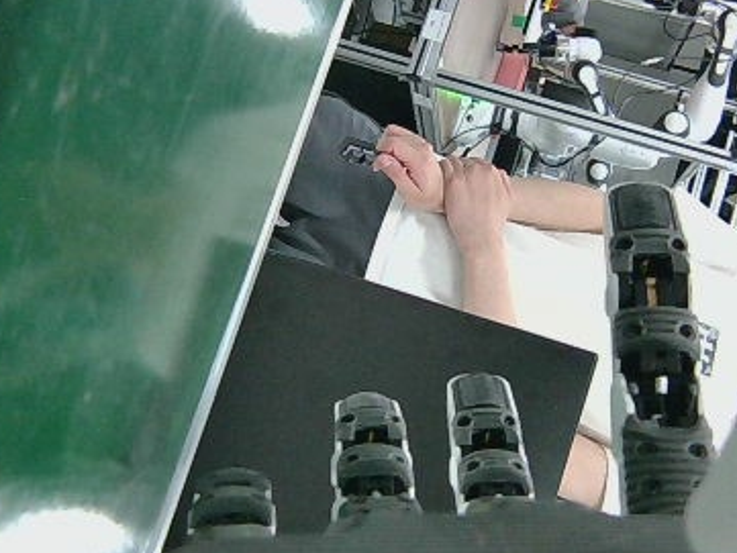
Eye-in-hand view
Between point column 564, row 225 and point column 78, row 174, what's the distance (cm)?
111.0 cm or so.
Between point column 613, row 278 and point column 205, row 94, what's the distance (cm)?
9.5 cm or so.
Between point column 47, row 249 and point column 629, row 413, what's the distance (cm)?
11.2 cm or so.
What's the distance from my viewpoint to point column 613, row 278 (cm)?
Close to 19.5 cm.
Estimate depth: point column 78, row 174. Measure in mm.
I'd say 163 mm.
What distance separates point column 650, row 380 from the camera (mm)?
About 183 mm from the camera.
